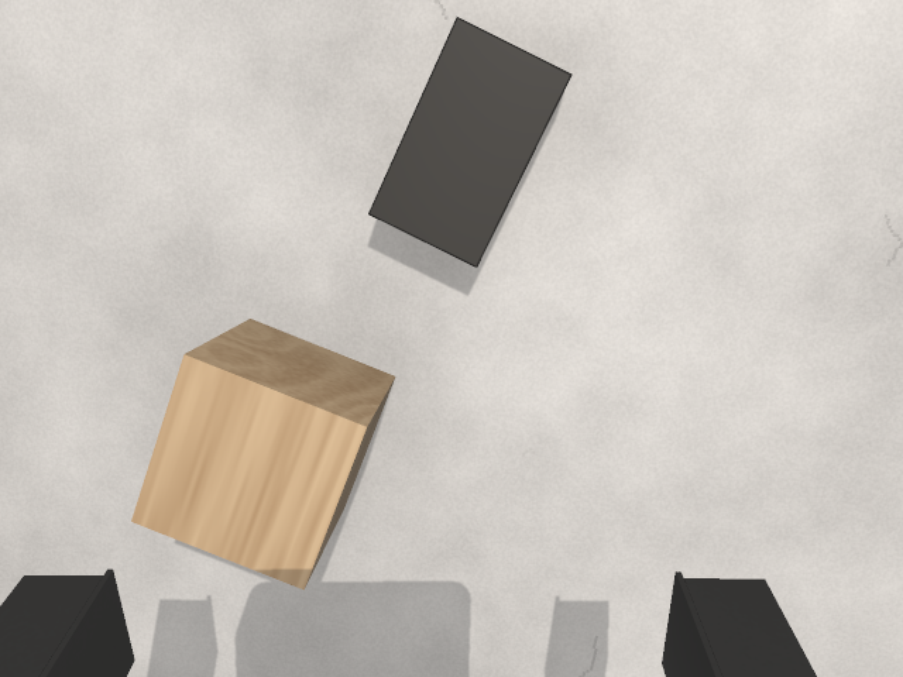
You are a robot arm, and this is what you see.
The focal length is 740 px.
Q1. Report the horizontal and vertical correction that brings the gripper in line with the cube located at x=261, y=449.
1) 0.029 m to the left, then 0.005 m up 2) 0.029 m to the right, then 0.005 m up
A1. 1

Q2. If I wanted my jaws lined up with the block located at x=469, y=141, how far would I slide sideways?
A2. 0.011 m to the right

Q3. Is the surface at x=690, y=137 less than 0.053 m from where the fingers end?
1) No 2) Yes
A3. 1

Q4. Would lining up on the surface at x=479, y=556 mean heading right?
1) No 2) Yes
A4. 2

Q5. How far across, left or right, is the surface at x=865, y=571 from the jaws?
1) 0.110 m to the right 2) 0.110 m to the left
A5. 1

